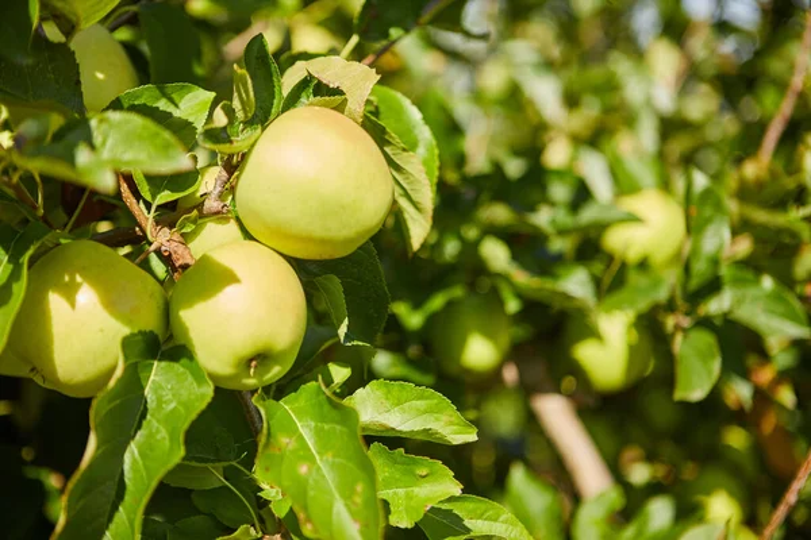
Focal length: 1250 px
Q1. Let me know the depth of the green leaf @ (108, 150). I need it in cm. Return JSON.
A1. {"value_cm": 53.4}

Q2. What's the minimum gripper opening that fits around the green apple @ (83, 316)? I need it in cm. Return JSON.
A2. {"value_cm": 7.0}

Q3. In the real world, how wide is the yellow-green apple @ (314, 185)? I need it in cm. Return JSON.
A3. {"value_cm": 7.4}

